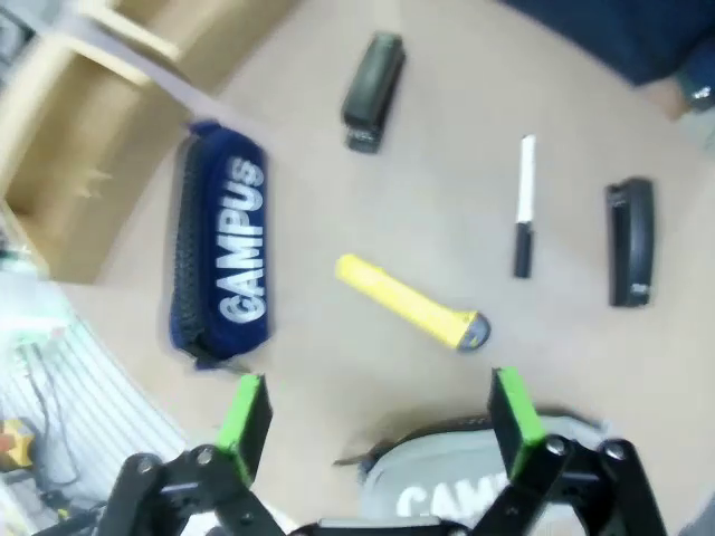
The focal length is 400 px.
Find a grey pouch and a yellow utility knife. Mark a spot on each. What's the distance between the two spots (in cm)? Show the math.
Grey pouch: pixel (482, 486), depth ≈ 27.4 cm
Yellow utility knife: pixel (408, 303), depth ≈ 35.2 cm
Offset in the image plane ≈ 14.9 cm
Depth offset = 35.2 − 27.4 = 7.8 cm
Total distance = √(offset in the image plane² + depth offset²) = √(14.9² + 7.8²) = 16.8 cm
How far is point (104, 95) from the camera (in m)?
0.436
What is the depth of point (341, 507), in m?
0.346
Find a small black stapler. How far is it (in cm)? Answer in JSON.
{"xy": [372, 87], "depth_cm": 32.8}
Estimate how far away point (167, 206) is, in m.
0.410
